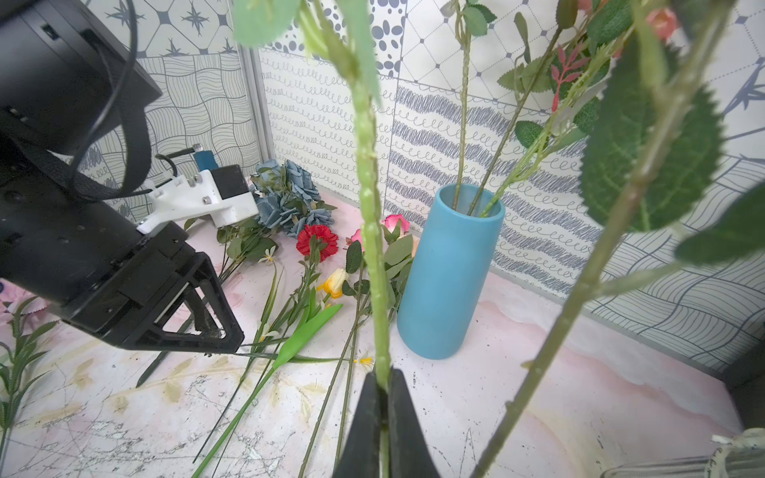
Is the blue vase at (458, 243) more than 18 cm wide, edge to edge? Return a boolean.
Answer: false
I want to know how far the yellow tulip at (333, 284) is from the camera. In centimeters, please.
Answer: 40.7
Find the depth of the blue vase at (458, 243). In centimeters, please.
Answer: 26.1
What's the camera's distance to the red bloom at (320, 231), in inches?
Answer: 18.2
